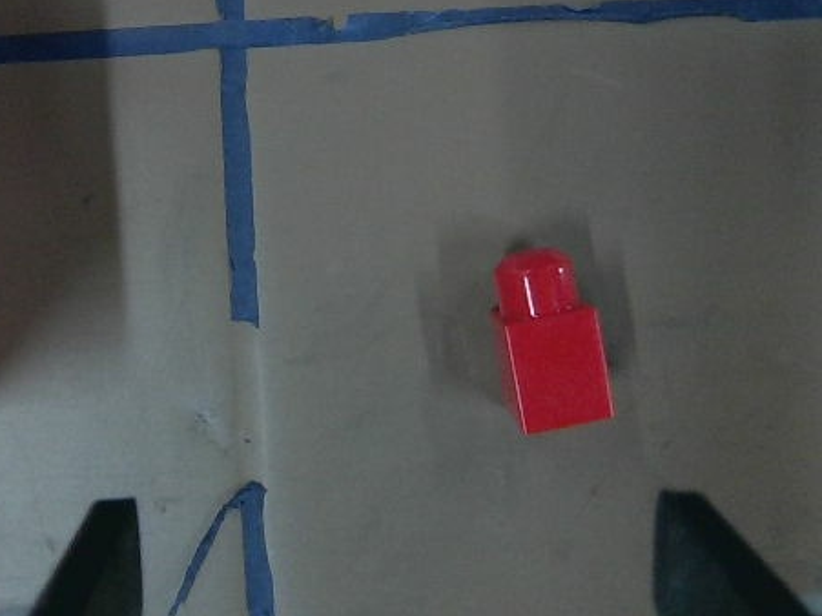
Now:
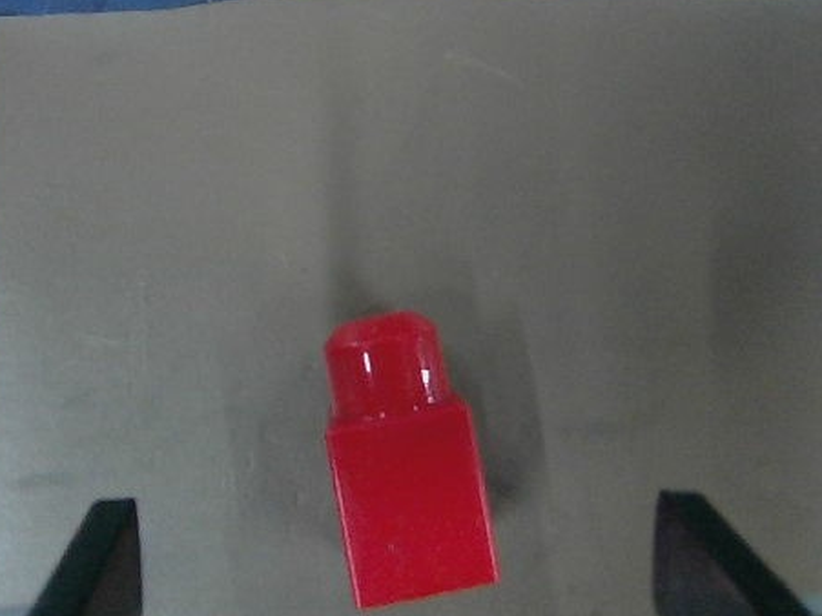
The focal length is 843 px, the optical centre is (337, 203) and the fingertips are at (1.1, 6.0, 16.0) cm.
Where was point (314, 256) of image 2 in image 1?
[480, 209]
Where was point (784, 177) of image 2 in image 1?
[807, 152]
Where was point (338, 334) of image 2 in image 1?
[504, 264]
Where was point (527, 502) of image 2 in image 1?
[624, 370]
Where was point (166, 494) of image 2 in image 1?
[382, 369]
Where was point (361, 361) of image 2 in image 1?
[523, 282]
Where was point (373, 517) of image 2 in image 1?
[533, 379]
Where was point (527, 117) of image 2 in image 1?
[629, 113]
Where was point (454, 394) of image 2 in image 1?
[583, 303]
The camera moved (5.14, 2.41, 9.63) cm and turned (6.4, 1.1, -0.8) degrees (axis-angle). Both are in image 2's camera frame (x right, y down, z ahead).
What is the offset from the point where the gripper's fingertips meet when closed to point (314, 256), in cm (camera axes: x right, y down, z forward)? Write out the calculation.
In image 1: (480, 209)
Lens distortion: small
With the camera's turn undone = (480, 209) rotated by (-6.4, -1.1, 0.8) degrees = (464, 305)
Parallax in x = 464 - 314 = 150 px
Pixels from centre = 464 - 337 = 127 px
Depth = (focal length · move right - pixels from centre · move ahead) / parallax = (843 · 5.14 - 127 · 9.63) / 150 = (4333.02 - 1223.01) / 150 = 3110.01 / 150 = 20.7 cm
Right of the camera = (x - centre x) · depth / focal length = (314 - 337) · 20.7 / 843 = -0.6 cm
Down from the camera = (y - centre y) · depth / focal length = (256 - 203) · 20.7 / 843 = 1.3 cm
From the fingertips = (right, down, depth) - fingertips = (-0.6, 1.3, 20.7) - (1.1, 6.0, 16.0) = (-1.7, -4.7, 4.7) cm
Between the fingers? no
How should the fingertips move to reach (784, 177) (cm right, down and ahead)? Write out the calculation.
In image 1: (807, 152)
Lens distortion: small
With the camera's turn undone = (807, 152) rotated by (-6.4, -1.1, 0.8) degrees = (786, 253)
Parallax in y = 253 - 177 = 76 px
Pixels from centre = 253 - 203 = 50 px
Depth = (focal length · move down - pixels from centre · move ahead) / parallax = (843 · 2.41 - 50 · 9.63) / 76 = (2031.63 - 481.5) / 76 = 1550.13 / 76 = 20.4 cm
Right of the camera = (x - centre x) · depth / focal length = (784 - 337) · 20.4 / 843 = 10.8 cm
Down from the camera = (y - centre y) · depth / focal length = (177 - 203) · 20.4 / 843 = -0.6 cm
From the fingertips = (right, down, depth) - fingertips = (10.8, -0.6, 20.4) - (1.1, 6.0, 16.0) = (9.7, -6.6, 4.4) cm
Between the fingers? no
